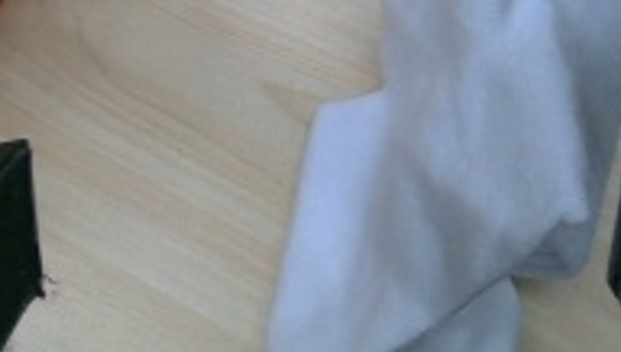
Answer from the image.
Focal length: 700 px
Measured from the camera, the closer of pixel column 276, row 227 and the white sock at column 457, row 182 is the white sock at column 457, row 182.
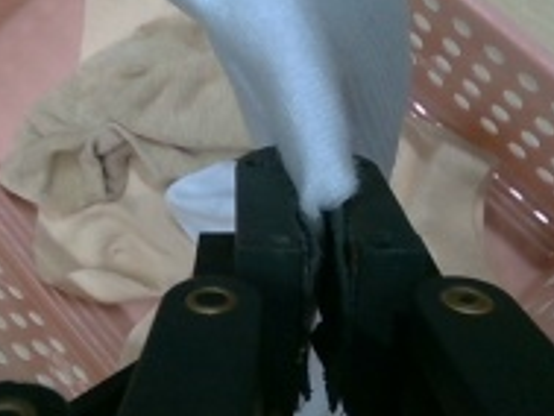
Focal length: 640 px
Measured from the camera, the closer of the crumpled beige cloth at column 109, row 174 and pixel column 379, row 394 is pixel column 379, row 394.
